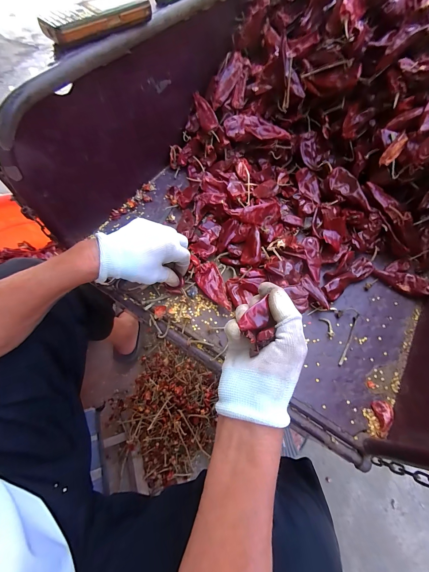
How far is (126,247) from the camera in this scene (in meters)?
0.304

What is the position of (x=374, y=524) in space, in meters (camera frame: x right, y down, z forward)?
(0.378, 0.563, 0.586)

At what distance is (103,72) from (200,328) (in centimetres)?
36.8

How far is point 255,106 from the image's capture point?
482mm

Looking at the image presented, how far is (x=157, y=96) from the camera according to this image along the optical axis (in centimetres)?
43.5

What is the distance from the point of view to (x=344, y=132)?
0.424 m

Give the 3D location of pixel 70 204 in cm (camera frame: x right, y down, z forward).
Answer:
(-24.3, -13.8, 41.9)

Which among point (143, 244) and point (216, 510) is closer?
point (216, 510)

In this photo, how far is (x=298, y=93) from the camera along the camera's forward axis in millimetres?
442

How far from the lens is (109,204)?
489mm

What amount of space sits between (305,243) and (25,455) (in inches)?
21.01

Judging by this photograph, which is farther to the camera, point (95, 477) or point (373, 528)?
point (373, 528)

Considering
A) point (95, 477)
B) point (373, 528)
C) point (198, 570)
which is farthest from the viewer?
point (373, 528)

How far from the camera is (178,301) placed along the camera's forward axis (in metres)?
0.394

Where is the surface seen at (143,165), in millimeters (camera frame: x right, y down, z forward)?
(-143, -245, 504)

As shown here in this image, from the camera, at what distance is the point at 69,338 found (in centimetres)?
41.2

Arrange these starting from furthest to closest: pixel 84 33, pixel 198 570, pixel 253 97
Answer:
pixel 253 97 > pixel 84 33 > pixel 198 570

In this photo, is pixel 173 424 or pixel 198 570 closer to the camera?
pixel 198 570

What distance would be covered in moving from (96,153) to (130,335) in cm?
46.7

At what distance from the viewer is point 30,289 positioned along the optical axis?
28.8 cm

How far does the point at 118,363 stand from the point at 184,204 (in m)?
0.548

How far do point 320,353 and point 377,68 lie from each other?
0.453 m

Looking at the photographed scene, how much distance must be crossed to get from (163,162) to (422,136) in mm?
457
